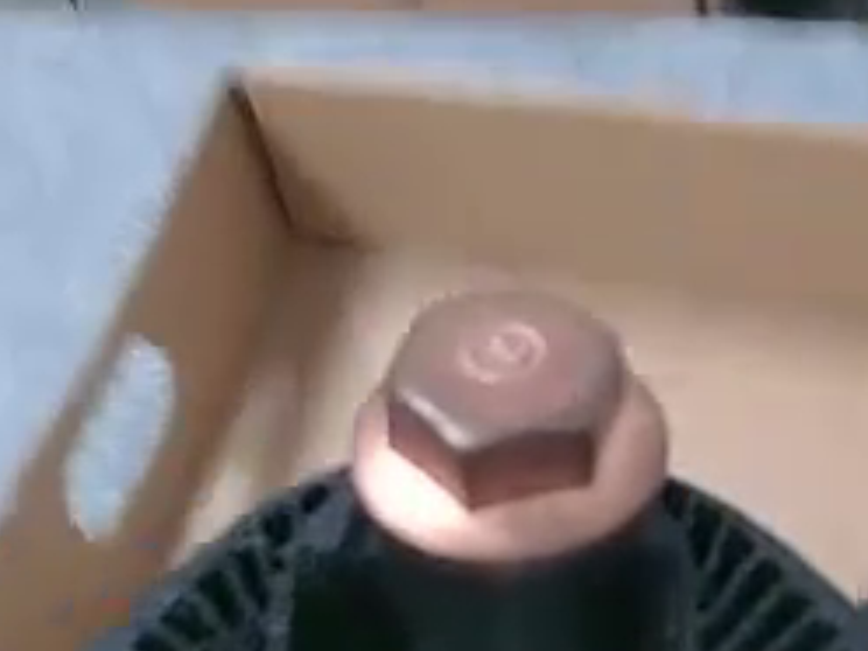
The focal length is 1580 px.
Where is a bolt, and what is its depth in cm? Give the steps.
Position in the image: (505, 379)
Edge pixels: (386, 400), (621, 400)
Span in pixels = 621 - 386 = 235 px
Physical span: about 1.7 cm
Distance = focal length * physical span / span in pixels = 1580 * 1.7 / 235 = 11.4 cm
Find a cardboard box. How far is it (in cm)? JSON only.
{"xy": [810, 288], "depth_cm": 40.1}
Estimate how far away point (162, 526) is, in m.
0.370
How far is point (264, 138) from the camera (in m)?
0.405
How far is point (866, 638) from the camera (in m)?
0.107
